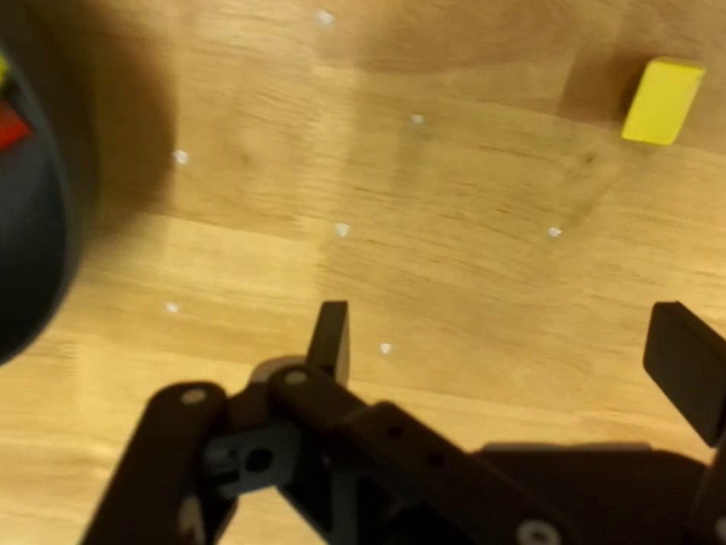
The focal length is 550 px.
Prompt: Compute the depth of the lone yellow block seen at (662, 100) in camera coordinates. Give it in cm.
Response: The depth is 19.5 centimeters.

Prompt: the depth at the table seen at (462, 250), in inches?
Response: It's roughly 9.9 inches from the lens.

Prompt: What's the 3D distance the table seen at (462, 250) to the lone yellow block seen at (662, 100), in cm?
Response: Just about 10.0 centimeters.

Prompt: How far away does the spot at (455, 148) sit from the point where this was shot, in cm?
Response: Depth: 22.8 centimeters.

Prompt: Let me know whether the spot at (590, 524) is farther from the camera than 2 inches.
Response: Yes

